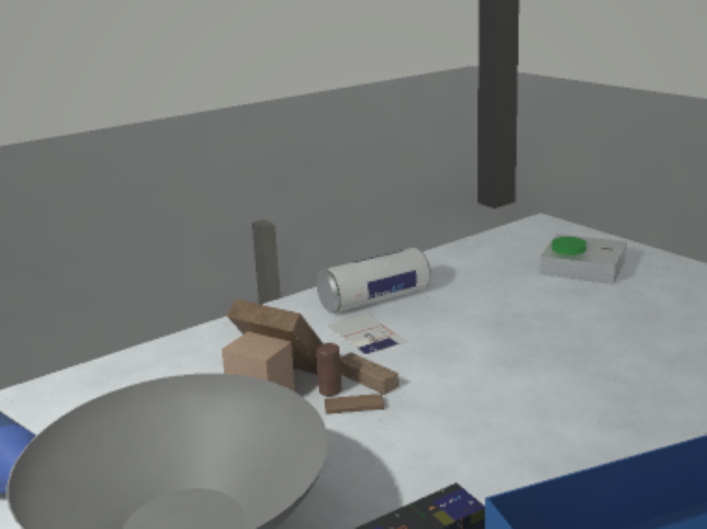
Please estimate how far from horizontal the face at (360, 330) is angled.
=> approx. 0 degrees
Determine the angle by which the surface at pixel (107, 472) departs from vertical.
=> approx. 50 degrees
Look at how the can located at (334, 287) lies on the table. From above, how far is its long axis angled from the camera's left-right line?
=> approx. 28 degrees
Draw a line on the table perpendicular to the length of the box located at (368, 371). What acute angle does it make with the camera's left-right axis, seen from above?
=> approx. 44 degrees
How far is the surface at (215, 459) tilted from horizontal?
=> approx. 37 degrees
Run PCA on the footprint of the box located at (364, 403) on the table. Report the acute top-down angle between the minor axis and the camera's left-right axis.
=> approx. 86 degrees
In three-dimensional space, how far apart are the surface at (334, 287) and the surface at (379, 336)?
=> approx. 8 centimeters
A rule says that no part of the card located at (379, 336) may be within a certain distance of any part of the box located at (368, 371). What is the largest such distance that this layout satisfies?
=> approx. 3 centimeters
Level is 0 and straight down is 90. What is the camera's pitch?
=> approx. 22 degrees
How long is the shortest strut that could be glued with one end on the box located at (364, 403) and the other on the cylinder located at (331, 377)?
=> approx. 1 centimeter
